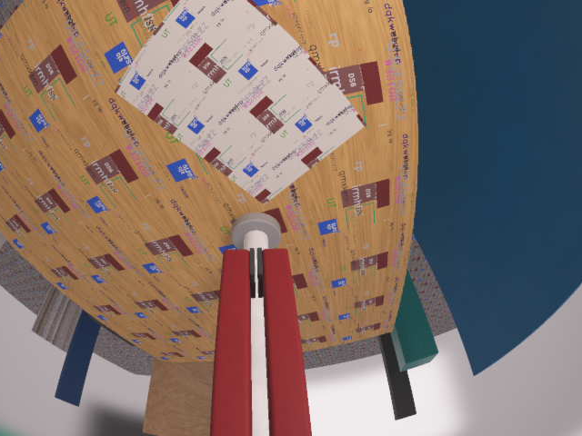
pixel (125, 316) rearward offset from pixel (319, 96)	353 millimetres
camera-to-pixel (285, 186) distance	414 millimetres
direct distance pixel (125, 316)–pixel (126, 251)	364 millimetres
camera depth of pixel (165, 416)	990 millimetres
